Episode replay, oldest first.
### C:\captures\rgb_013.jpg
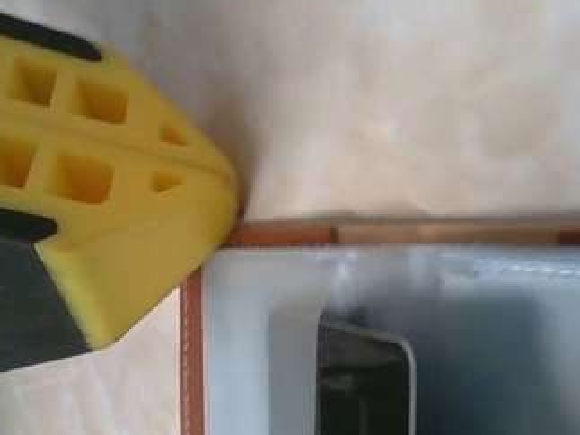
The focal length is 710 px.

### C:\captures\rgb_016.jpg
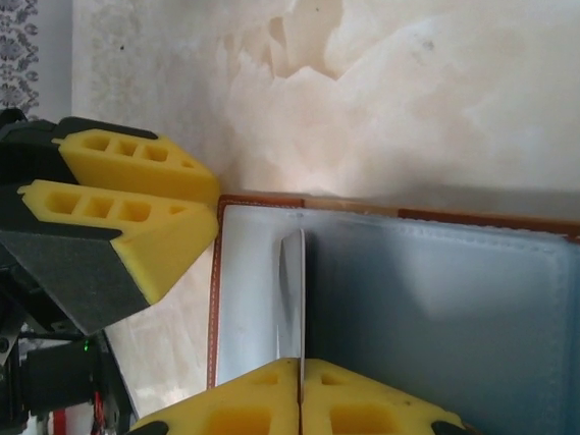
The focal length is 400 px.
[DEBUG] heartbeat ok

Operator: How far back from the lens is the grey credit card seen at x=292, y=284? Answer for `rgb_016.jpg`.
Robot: around 0.120 m
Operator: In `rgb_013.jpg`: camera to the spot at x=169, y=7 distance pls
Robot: around 0.170 m
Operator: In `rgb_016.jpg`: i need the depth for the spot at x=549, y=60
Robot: around 0.071 m
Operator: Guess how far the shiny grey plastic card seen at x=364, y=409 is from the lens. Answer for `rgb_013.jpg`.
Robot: around 0.091 m
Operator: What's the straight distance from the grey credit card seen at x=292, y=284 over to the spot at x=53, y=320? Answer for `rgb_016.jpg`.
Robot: around 0.109 m
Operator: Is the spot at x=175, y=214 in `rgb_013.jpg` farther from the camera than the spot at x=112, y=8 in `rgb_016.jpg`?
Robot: no
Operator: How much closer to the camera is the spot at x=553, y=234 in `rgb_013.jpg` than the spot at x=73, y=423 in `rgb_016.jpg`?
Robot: 0.571 m
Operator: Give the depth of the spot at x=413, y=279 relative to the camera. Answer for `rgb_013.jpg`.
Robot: around 0.104 m
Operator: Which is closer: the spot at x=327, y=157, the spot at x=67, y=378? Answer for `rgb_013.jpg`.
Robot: the spot at x=327, y=157
